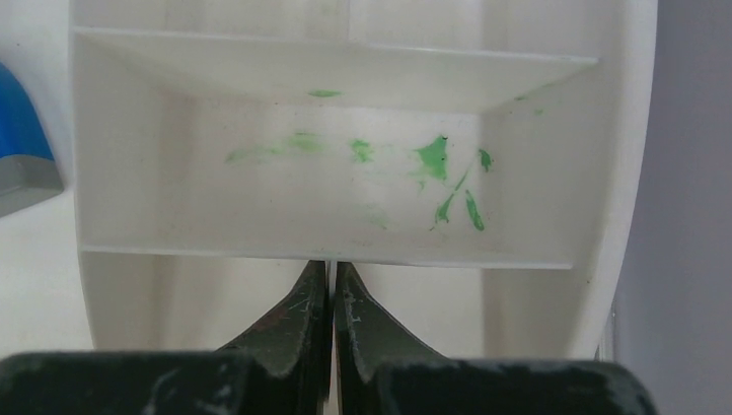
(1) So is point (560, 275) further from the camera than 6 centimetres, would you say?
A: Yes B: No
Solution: A
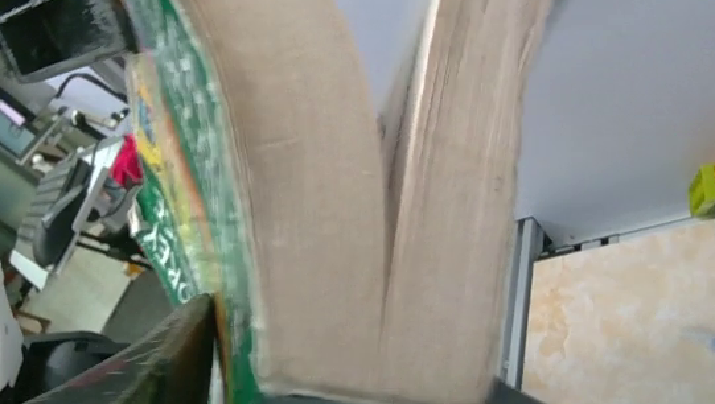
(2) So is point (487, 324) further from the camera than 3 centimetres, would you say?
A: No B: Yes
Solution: B
